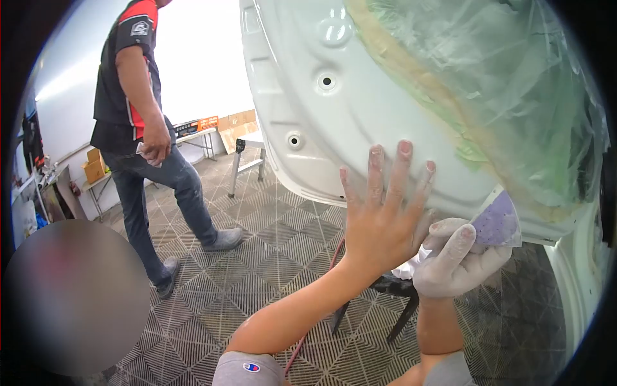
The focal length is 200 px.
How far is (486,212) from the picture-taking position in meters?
0.116

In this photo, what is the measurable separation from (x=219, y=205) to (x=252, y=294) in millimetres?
926

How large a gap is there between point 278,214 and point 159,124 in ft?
3.593

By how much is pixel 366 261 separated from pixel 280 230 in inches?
42.66

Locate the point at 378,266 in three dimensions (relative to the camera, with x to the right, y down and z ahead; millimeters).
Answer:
(78, 86, 226)

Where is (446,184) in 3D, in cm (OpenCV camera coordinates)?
(14.5, -1.4, 18.5)

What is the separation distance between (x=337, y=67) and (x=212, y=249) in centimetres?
117.7

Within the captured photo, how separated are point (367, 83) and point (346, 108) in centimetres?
3.4

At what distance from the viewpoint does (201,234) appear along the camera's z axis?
90.6cm

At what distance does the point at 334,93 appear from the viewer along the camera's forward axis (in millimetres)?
178

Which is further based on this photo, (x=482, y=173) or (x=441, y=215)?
(x=441, y=215)

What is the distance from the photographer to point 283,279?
92.0 cm

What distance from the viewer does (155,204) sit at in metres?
1.511

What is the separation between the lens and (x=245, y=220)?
133.6cm

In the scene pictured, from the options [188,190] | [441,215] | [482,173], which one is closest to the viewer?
[482,173]

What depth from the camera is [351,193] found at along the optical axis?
0.222m

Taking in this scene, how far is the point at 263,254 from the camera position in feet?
3.496

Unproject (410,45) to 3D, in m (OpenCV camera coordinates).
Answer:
(0.083, -0.135, 0.121)

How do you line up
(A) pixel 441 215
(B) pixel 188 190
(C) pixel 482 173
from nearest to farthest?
(C) pixel 482 173 < (A) pixel 441 215 < (B) pixel 188 190

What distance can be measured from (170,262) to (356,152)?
1.178 meters

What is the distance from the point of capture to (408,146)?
0.172 m

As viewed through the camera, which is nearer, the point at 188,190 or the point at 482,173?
the point at 482,173
